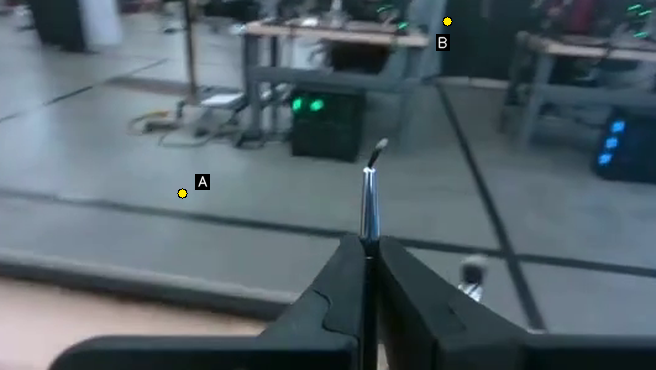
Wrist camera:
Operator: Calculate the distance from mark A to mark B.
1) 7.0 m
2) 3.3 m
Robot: 2
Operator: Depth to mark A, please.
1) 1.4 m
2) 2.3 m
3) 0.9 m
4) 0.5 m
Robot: 2
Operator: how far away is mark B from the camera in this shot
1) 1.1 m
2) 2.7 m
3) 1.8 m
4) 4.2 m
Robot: 4
